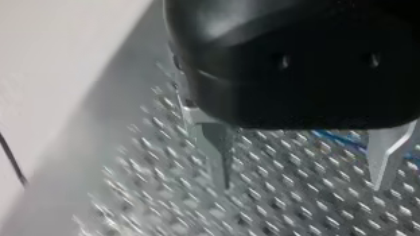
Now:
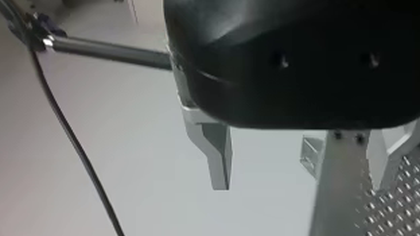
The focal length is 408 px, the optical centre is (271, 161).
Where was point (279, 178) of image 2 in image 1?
hidden
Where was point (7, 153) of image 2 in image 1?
out of view
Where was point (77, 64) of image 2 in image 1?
out of view
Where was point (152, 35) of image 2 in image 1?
out of view
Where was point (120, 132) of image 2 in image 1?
out of view
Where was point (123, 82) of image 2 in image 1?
out of view
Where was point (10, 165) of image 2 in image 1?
out of view
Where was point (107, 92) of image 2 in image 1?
out of view
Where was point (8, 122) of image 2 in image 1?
out of view
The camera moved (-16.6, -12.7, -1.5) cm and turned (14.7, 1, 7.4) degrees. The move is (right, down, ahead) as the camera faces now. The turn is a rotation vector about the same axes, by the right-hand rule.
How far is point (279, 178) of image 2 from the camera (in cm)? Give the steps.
Same point in image 1: hidden, so can't triangulate
Depth ≈ 143.6 cm
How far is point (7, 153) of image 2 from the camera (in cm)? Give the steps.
Same point in image 1: out of view, so can't triangulate
Depth ≈ 143.2 cm
